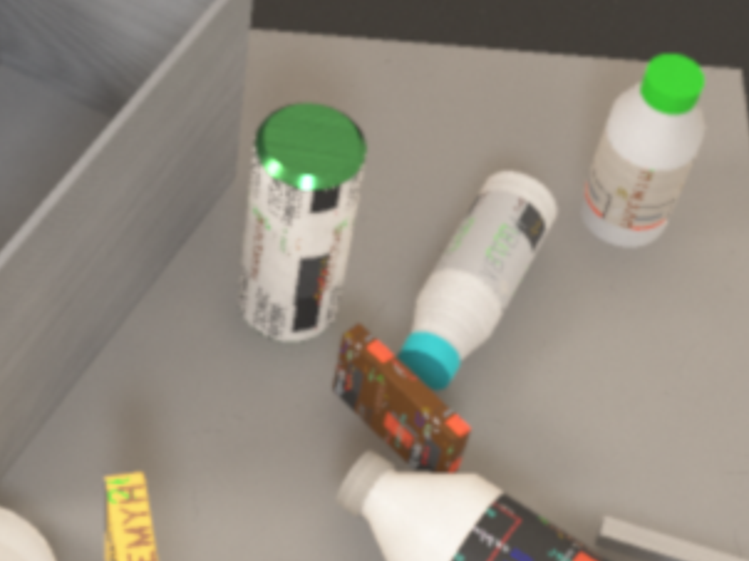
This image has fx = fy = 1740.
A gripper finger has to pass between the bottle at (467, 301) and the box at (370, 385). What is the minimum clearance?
0.7 inches
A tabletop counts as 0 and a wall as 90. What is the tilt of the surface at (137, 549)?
0 deg
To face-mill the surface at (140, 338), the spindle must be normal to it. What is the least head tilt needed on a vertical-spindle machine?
0 deg
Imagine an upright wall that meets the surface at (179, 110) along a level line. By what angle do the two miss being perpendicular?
90 deg
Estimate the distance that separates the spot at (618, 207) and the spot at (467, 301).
4.6 inches
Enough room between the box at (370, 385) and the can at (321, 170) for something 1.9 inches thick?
No
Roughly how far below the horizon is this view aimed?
53 deg
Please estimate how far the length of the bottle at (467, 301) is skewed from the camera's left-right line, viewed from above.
65 deg
